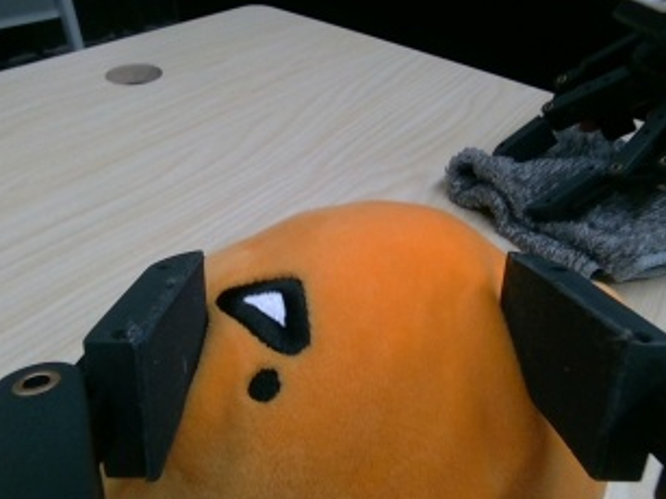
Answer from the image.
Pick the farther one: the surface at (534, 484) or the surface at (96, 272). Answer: The surface at (96, 272) lies farther out.
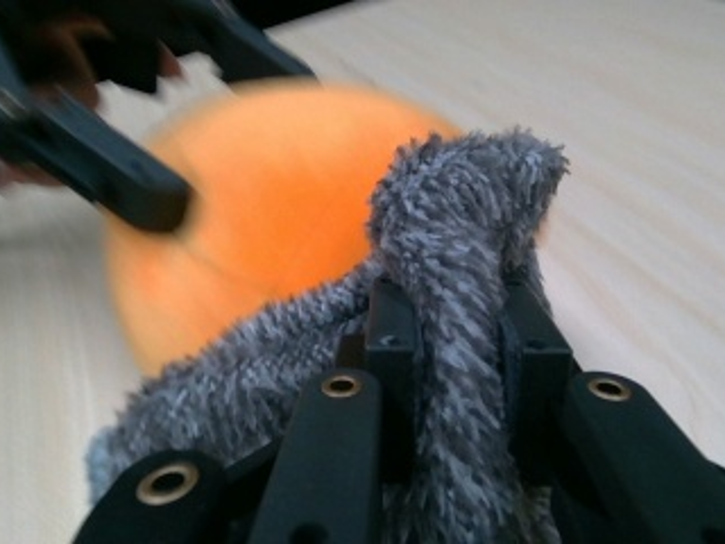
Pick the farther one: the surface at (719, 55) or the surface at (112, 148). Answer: The surface at (719, 55) lies farther out.
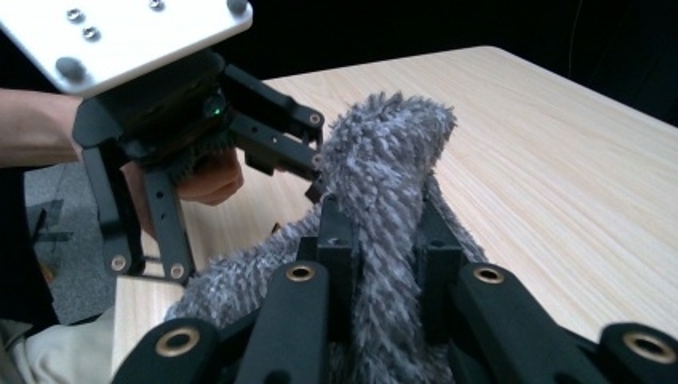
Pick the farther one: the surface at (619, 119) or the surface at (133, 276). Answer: The surface at (619, 119) lies farther out.
